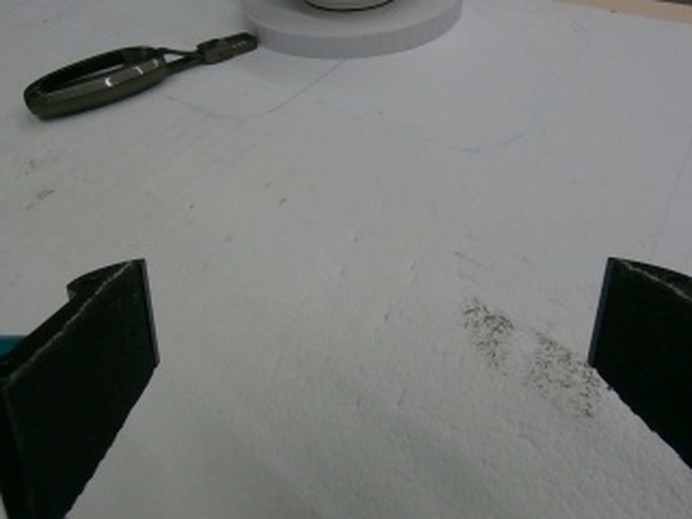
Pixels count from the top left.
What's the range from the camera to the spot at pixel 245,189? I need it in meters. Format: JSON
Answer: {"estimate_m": 0.230}
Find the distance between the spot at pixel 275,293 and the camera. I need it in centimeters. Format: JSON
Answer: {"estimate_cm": 18.7}
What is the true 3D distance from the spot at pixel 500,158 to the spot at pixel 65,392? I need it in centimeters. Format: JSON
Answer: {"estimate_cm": 21.8}
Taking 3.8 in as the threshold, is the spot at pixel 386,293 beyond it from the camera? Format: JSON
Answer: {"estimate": true}
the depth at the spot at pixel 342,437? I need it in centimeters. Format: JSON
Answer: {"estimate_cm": 14.8}
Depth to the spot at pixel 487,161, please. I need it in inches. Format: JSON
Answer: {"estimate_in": 9.2}
